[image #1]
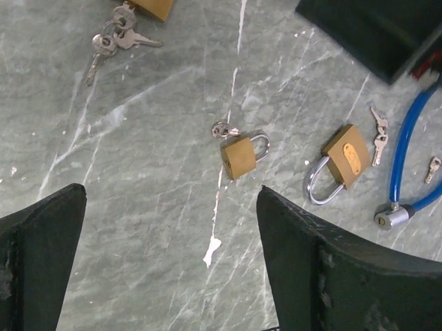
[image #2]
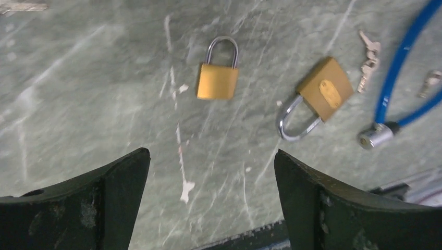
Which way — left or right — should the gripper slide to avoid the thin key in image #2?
Left
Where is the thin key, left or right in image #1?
Right
